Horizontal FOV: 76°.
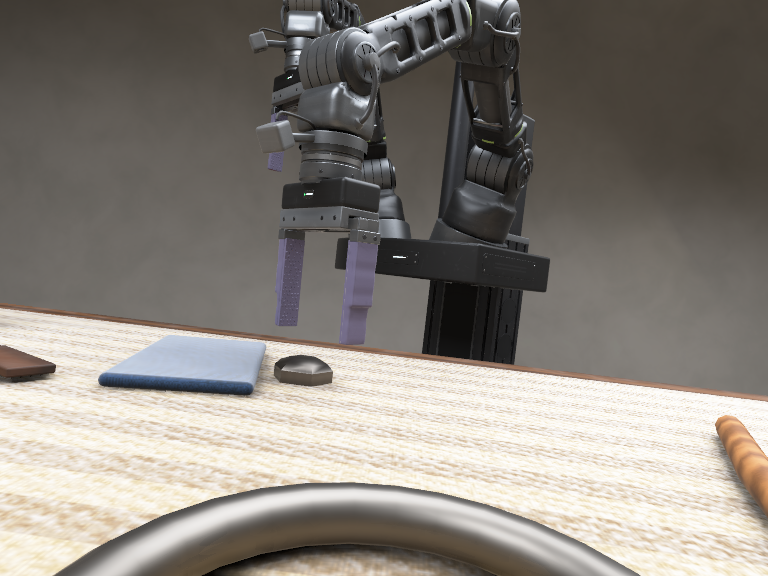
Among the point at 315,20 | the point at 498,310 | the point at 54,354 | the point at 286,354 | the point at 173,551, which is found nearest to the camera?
the point at 173,551

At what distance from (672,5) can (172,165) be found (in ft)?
8.366

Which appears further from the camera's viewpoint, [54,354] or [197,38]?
[197,38]

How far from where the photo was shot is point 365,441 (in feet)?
1.094

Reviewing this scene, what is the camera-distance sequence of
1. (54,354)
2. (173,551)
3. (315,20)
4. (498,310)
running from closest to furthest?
(173,551), (54,354), (315,20), (498,310)

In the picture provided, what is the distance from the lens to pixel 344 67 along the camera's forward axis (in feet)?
1.534

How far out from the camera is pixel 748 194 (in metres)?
2.355

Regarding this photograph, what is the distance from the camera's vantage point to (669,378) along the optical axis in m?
2.392

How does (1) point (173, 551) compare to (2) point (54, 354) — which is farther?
(2) point (54, 354)

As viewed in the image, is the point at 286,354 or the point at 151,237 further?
the point at 151,237

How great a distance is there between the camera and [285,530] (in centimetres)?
18.8

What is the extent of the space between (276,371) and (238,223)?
6.992 ft

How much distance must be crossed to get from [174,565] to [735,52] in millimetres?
3039

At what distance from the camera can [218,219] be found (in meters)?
2.488

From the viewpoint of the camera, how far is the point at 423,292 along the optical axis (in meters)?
2.443

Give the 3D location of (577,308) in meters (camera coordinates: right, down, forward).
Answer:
(0.942, 0.100, 2.407)

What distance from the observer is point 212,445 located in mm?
296

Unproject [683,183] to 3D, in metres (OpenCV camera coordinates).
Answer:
(1.435, -0.501, 2.369)

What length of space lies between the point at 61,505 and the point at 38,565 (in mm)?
44

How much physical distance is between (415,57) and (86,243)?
2514 millimetres

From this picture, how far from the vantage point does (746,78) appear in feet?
7.690

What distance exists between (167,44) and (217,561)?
112.28 inches

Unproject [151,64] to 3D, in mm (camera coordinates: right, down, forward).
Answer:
(-1170, -1125, 2489)
